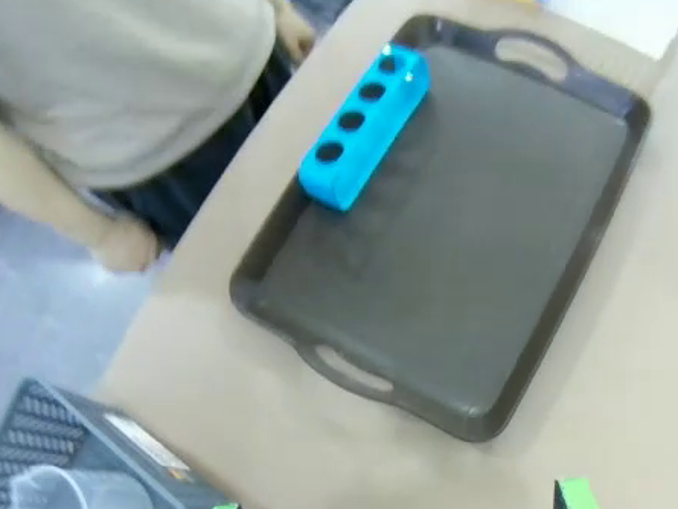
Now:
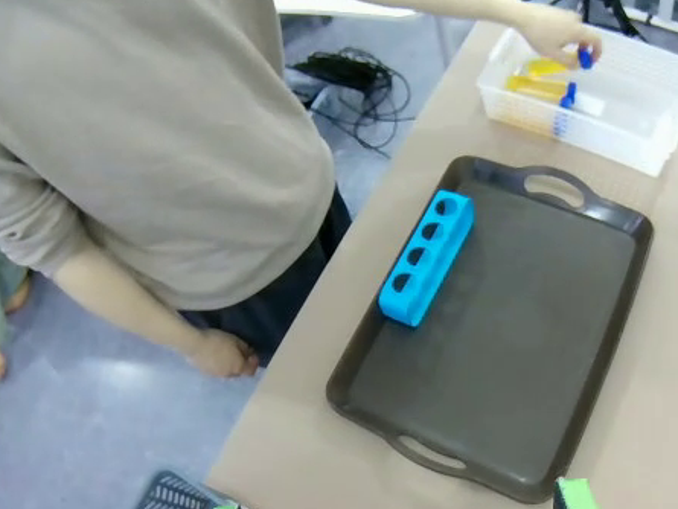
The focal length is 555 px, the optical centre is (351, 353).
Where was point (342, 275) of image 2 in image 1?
[264, 149]
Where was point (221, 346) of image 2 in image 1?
[132, 234]
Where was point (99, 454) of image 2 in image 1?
[51, 358]
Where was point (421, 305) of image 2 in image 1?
[354, 185]
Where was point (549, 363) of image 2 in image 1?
[509, 264]
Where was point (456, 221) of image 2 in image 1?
[404, 84]
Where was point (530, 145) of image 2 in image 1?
[506, 11]
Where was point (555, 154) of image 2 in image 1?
[537, 21]
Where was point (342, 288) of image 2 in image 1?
[263, 165]
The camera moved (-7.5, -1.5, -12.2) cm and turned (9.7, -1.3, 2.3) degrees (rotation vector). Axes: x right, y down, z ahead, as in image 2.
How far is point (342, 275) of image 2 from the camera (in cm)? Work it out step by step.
Match in image 1: (264, 149)
Lens distortion: too large to triangulate
Depth ≈ 72.4 cm
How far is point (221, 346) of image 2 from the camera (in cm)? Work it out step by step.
Match in image 1: (132, 234)
Lens distortion: too large to triangulate
Depth ≈ 82.4 cm
